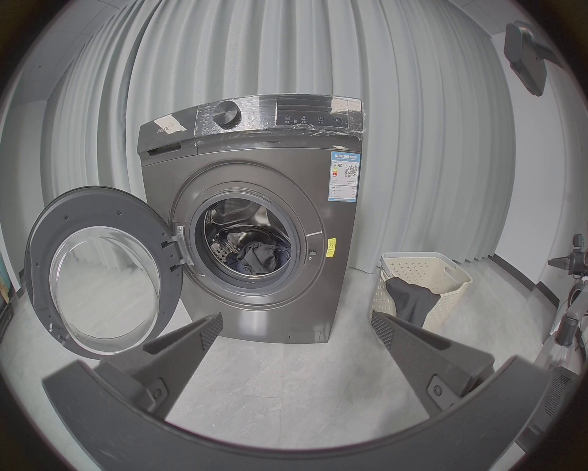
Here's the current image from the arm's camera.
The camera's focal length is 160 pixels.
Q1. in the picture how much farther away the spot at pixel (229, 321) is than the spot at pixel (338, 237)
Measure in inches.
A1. The spot at pixel (229, 321) sits deeper in the scene than the spot at pixel (338, 237), by 6 inches.

